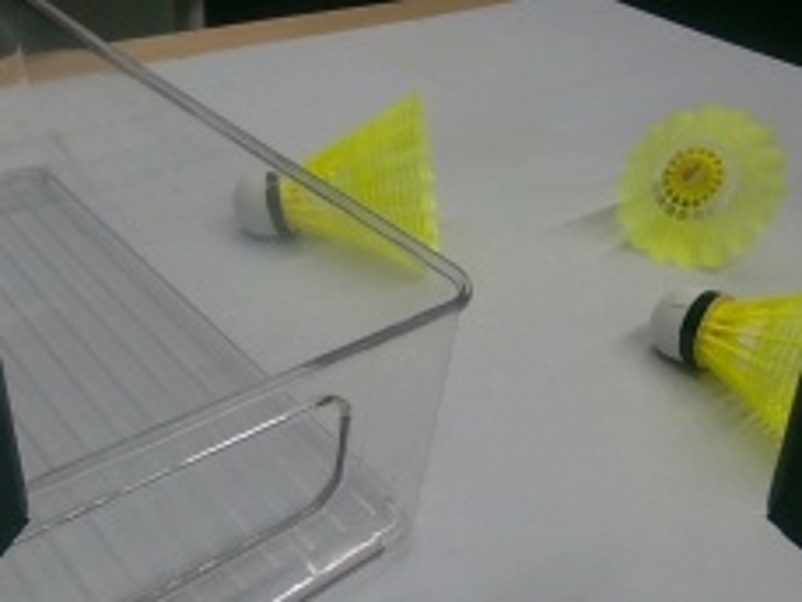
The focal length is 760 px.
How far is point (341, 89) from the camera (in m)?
0.444
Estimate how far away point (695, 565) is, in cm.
20.6
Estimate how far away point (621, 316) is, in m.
0.293
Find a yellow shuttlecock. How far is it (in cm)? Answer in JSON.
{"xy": [702, 169], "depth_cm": 31.5}
